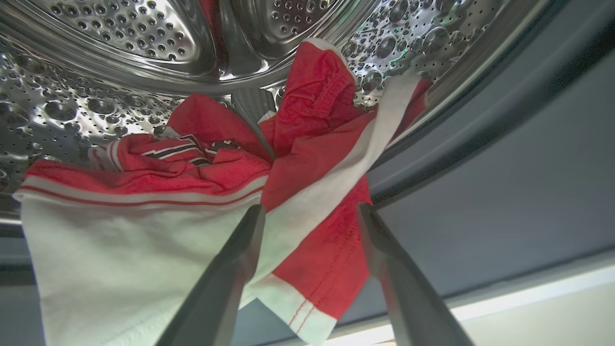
Not the pixel distance, the real one: how far is point (448, 20) from point (443, 19)? Answer: 4 millimetres
How far is point (443, 19) from where the picture was taken? Answer: 236 millimetres
From this vantage point, how far off is point (448, 20)? Answer: 235 millimetres
